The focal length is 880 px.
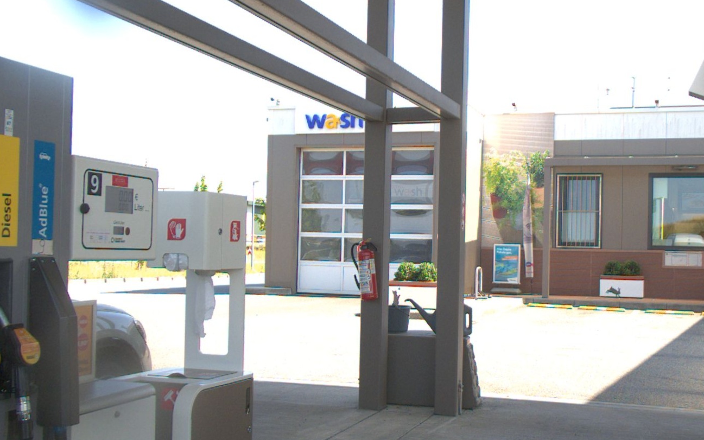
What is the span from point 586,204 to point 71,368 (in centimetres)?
2221

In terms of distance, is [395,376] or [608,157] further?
[608,157]

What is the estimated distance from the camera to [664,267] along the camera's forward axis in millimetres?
20367

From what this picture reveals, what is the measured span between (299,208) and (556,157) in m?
6.53

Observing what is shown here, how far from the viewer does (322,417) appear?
23.8 ft

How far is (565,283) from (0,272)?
19540 millimetres

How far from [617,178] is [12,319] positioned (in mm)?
19688

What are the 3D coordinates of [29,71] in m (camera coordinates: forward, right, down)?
(2.90, -1.03, -0.45)

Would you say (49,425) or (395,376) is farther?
(395,376)

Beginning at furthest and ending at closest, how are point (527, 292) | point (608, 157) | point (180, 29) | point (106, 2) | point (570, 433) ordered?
point (527, 292) → point (608, 157) → point (570, 433) → point (180, 29) → point (106, 2)

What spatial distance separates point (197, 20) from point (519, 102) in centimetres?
1772

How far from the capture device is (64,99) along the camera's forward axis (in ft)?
10.00

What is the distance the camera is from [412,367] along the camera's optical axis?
7.88 meters

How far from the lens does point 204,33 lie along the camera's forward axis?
192 inches

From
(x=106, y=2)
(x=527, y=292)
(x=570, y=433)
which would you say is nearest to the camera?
(x=106, y=2)

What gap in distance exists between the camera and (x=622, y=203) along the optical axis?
20.8 metres

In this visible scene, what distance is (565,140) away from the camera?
70.3ft

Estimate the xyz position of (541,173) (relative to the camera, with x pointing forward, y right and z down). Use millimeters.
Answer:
(21532, 4728, -1106)

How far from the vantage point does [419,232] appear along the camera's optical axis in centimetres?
2474

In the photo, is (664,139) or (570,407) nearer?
(570,407)

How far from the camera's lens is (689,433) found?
21.8 feet

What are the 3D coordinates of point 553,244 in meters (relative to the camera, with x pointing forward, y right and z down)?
(21.41, 4.99, 0.59)

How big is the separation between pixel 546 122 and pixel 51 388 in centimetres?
1980
